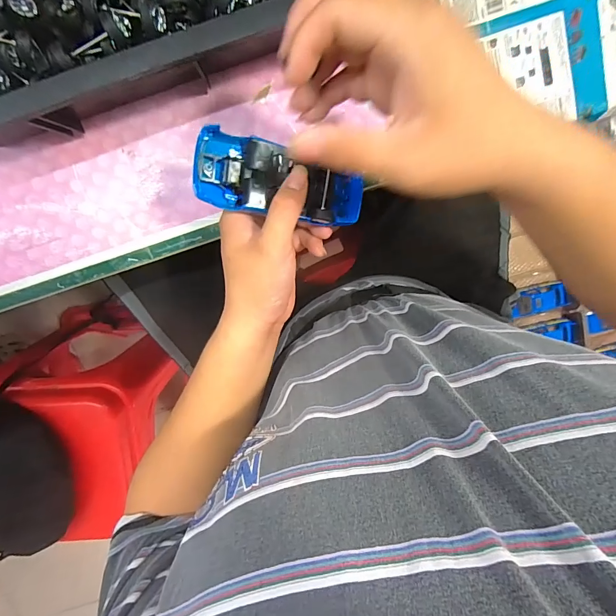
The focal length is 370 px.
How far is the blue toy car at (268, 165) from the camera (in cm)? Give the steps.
Opposite edges: (193, 159), (361, 210)
True span ~ 13.6 cm
Apparent span = sqrt((361 - 193)**2 + (210 - 159)**2) = 176 px
Depth = focal length * true span / apparent span = 370 * 13.6 / 176 = 28.6 cm
